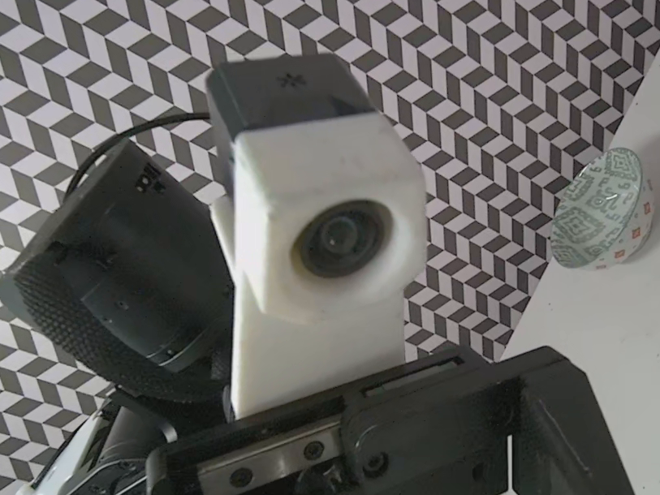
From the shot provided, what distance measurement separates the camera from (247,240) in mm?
113

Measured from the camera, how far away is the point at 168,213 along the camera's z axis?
0.195 meters

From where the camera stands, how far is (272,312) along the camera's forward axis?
0.117m

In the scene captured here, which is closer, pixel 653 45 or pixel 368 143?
pixel 368 143

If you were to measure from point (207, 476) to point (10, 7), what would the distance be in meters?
0.514

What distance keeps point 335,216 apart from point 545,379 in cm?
7.5

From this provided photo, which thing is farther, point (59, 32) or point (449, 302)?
point (449, 302)

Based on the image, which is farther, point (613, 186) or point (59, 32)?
point (59, 32)

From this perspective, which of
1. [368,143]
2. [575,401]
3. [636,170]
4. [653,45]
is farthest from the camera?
[653,45]

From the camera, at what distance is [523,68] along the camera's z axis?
0.624 meters

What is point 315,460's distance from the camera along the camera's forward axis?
14.4 centimetres

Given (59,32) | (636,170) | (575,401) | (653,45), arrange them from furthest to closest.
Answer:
1. (653,45)
2. (59,32)
3. (636,170)
4. (575,401)

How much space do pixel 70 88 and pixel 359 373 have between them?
490mm

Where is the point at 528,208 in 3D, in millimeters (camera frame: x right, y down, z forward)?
(252, -43, 659)

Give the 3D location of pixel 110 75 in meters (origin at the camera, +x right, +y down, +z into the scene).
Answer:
(-0.194, -0.142, 0.554)

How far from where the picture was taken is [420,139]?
622 mm

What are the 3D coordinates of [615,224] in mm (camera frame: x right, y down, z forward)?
(264, -20, 473)

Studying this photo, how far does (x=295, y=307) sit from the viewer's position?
0.117 meters

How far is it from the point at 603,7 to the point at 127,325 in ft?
2.103

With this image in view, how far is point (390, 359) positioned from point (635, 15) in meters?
0.650

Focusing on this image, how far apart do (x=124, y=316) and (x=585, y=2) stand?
24.59 inches

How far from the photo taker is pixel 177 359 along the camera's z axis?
20.3cm

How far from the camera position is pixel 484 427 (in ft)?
0.473
